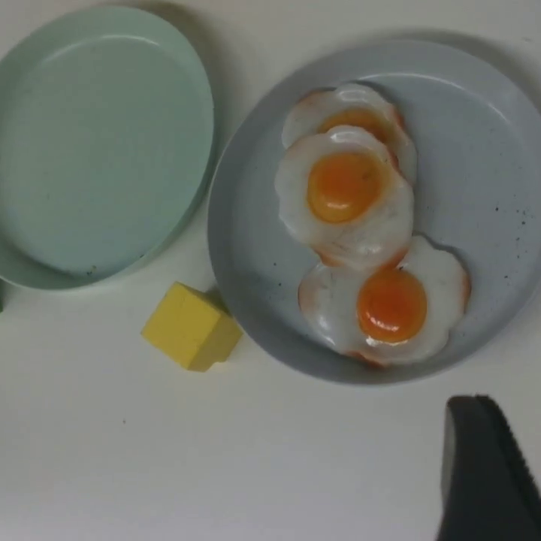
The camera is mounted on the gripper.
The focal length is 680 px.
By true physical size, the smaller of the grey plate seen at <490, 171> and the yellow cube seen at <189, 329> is the yellow cube.
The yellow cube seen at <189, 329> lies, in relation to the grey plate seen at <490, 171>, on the left side of it in the image.
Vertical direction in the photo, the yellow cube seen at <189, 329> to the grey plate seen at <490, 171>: up.
